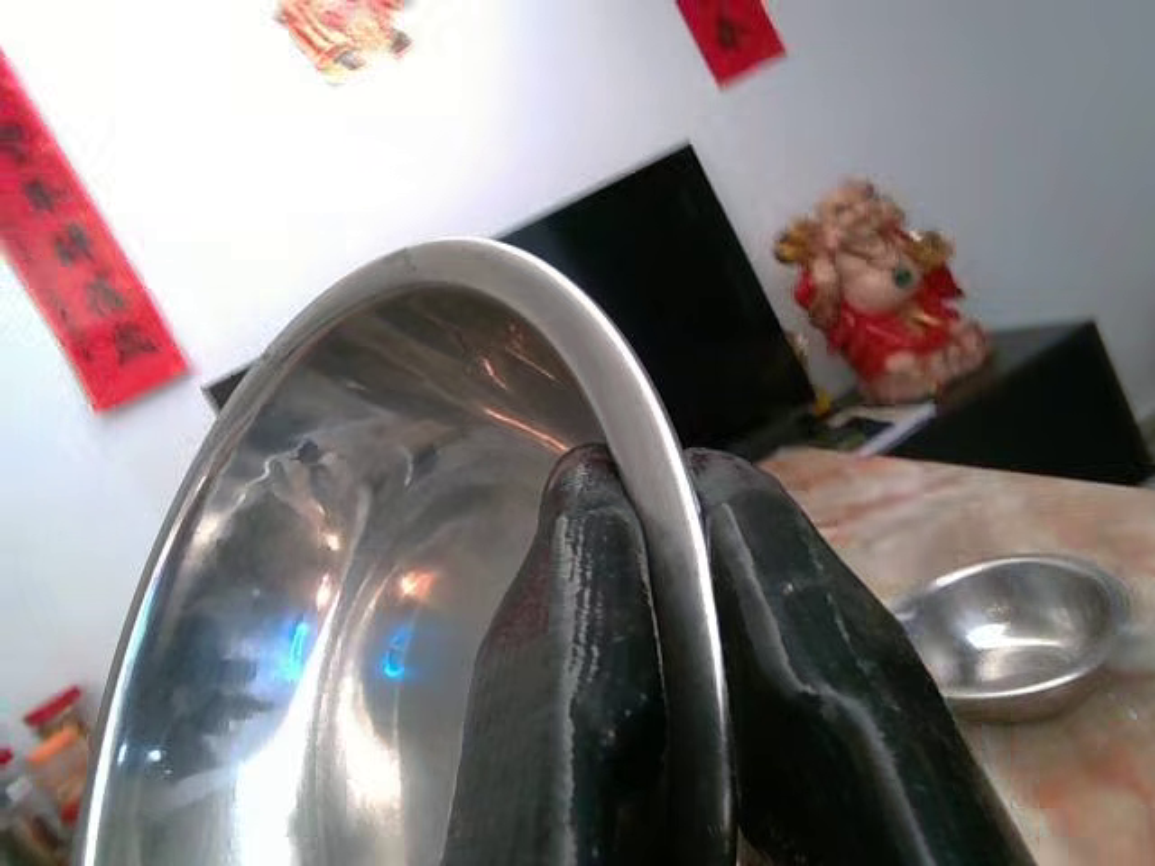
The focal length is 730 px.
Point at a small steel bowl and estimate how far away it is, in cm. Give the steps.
Position in the image: (1002, 632)
Endpoints: (986, 561), (1071, 702)
Apparent size = √((1071 − 986)² + (702 − 561)²) = 165 px
True size ≈ 8.6 cm
Depth = focal length × true size / apparent size = 730 × 8.6 / 165 = 38.0 cm
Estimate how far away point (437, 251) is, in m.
0.120
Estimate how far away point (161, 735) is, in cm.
16.6
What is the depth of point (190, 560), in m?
0.171
